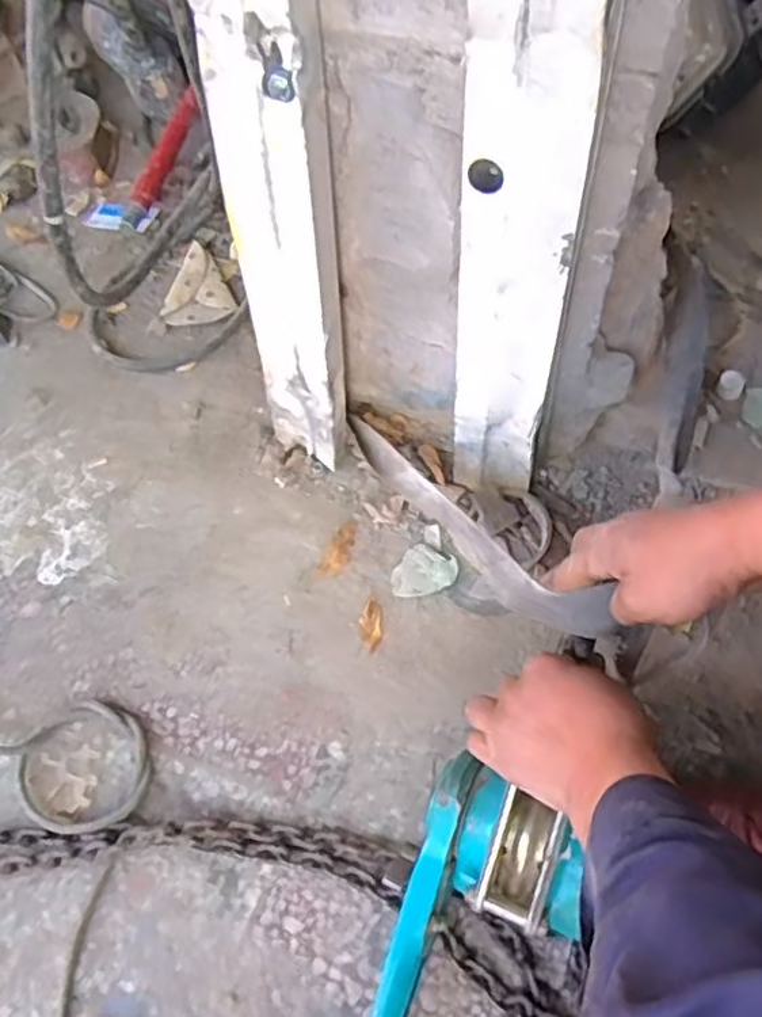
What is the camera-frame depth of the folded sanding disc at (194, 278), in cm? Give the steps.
Edges: (195, 239), (195, 326)
Physical size parallel to the image plane ≈ 10.7 cm
Size in the image = 326 - 239 = 87 px
Focal length ≈ 780 px
Distance = focal length × physical size / size in the image = 780 × 10.7 / 87 = 95.9 cm
